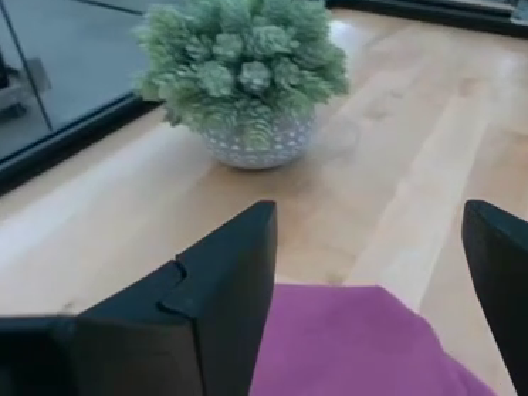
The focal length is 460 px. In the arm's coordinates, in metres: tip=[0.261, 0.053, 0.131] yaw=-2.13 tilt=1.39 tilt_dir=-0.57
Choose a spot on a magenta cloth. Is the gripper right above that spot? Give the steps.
Magenta cloth: at (349, 345)
Where the gripper would land: below the picture
Offset right in the picture ≈ 0.000 m
Offset up in the picture ≈ 0.044 m
Picture right, in the arm's axes = (cos(yaw), sin(yaw)) = (cos(-2.13), sin(-2.13)) = (-0.531, -0.848)
Picture up, in the arm's axes = (-sin(yaw), cos(yaw)) = (0.848, -0.531)
Move = offset right × picture right + offset up × picture up = 0.000 × (-0.531, -0.848) + 0.044 × (0.848, -0.531) = (0.037, -0.023) m
Target = tip + move = (0.261, 0.053) + (0.037, -0.023) = (0.298, 0.030) m
Length of the move = √(0.037² + (-0.023)²) = 0.044 m
Lined up (within 0.02 m)? 0.044 ≥ 0.02, so no
